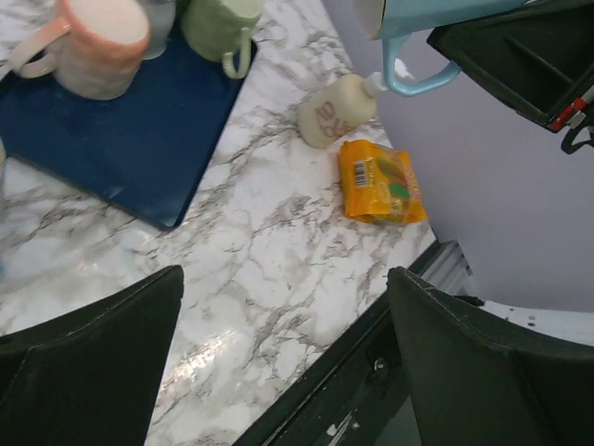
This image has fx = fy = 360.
### Which half of the picture (left or right) would you mask so that the mug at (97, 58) stays visible?
A: left
B: right
B

### To slide the mug away from the centre of the photo, which side of it should I push, right or left?
A: left
B: right
B

